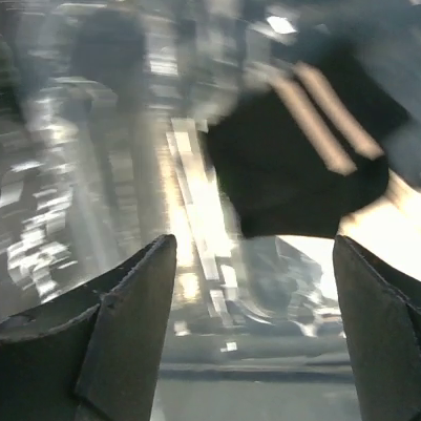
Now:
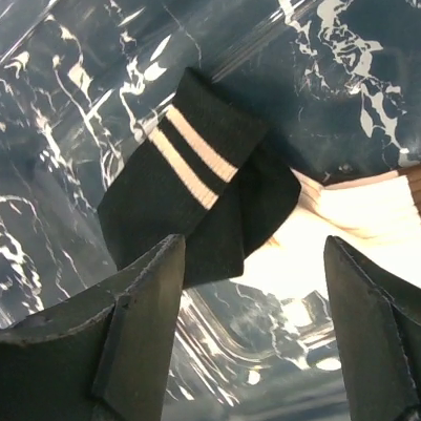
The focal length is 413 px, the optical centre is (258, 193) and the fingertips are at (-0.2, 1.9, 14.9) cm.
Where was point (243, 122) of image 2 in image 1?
[390, 107]
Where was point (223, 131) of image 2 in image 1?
[369, 108]
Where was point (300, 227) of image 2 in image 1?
[381, 214]
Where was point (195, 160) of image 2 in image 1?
[326, 123]
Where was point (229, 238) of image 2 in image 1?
[340, 203]
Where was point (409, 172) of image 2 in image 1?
out of view
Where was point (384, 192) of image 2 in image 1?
out of view
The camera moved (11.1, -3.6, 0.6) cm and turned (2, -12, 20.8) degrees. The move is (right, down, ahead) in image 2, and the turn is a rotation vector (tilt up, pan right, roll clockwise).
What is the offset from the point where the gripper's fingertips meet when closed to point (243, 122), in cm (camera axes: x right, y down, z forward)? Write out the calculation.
Same point in image 1: (390, 107)
Lens distortion: small
Corrected for the turn = (390, 107) rotated by (-2, 12, -20.8) degrees = (449, 54)
Disparity in x = 449 − 243 = 206 px
Pixels from centre = 449 − 258 = 191 px
Depth = (focal length × move right − pixels from centre × move ahead) ÷ disparity = (413 × 11.1 − 191 × 0.6) ÷ 206 = (4584.3 − 114.6) ÷ 206 = 4469.7 ÷ 206 = 21.7 cm
Right of the camera = (x − centre x) × depth ÷ focal length = (243 − 258) × 21.7 ÷ 413 = -0.8 cm
Down from the camera = (y − centre y) × depth ÷ focal length = (122 − 193) × 21.7 ÷ 413 = -3.7 cm
From the fingertips = (right, down, depth) − fingertips = (-0.8, -3.7, 21.7) − (-0.2, 1.9, 14.9) = (-0.6, -5.6, 6.8) cm
Between the fingers? no
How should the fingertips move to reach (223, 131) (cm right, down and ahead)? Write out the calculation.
Same point in image 1: (369, 108)
Lens distortion: small
Corrected for the turn = (369, 108) rotated by (-2, 12, -20.8) degrees = (426, 65)
Disparity in x = 426 − 223 = 203 px
Pixels from centre = 426 − 258 = 168 px
Depth = (focal length × move right − pixels from centre × move ahead) ÷ disparity = (413 × 11.1 − 168 × 0.6) ÷ 203 = (4584.3 − 100.8) ÷ 203 = 4483.5 ÷ 203 = 22.1 cm
Right of the camera = (x − centre x) × depth ÷ focal length = (223 − 258) × 22.1 ÷ 413 = -1.9 cm
Down from the camera = (y − centre y) × depth ÷ focal length = (131 − 193) × 22.1 ÷ 413 = -3.3 cm
From the fingertips = (right, down, depth) − fingertips = (-1.9, -3.3, 22.1) − (-0.2, 1.9, 14.9) = (-1.7, -5.2, 7.2) cm
Between the fingers? no
